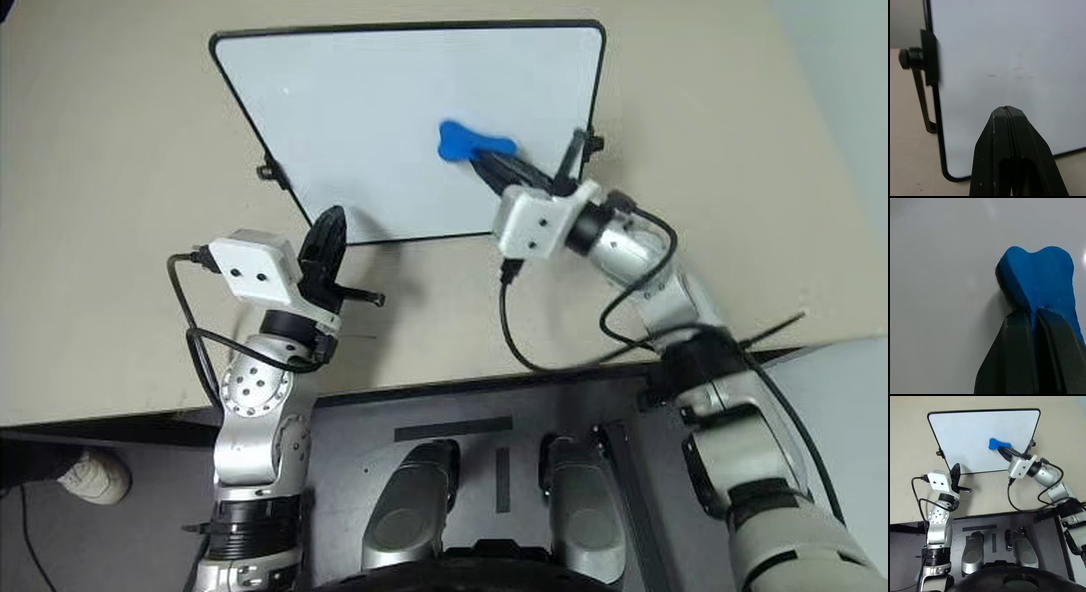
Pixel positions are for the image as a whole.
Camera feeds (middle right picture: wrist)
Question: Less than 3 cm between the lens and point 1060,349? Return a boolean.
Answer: false

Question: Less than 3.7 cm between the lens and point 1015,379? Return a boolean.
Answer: false

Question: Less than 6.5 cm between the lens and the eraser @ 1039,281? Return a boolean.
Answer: false

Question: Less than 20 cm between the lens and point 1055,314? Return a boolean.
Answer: true

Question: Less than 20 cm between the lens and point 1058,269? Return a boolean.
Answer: true

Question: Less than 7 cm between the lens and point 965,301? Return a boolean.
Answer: false

